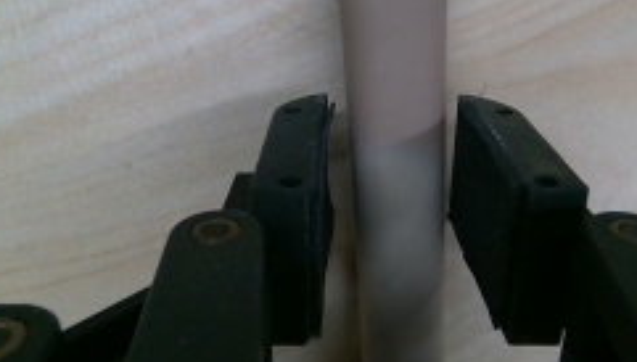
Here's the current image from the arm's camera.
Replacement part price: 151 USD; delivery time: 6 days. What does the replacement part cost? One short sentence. The replacement part costs 151 USD.
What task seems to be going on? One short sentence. The gripper seems to be lined up to grasp or release something.
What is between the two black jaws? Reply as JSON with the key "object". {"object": "pale cylindrical rod"}
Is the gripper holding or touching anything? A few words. Nothing, it appears open.
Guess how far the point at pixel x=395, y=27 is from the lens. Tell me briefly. Close to 0.082 metres.
